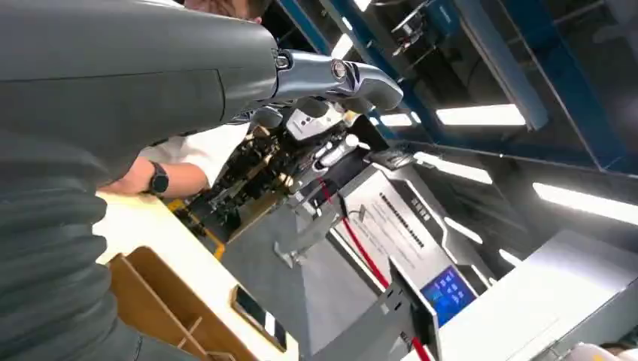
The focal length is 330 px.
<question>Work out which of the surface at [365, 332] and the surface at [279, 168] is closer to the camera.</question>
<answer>Looks like the surface at [365, 332].</answer>
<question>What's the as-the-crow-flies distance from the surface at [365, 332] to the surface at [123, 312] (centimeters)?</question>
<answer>Somewhere around 121.9 cm.</answer>
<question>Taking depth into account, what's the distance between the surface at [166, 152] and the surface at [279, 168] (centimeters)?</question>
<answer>Straight line: 117.0 cm.</answer>
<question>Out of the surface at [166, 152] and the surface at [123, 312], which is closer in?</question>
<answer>I'd say the surface at [123, 312].</answer>
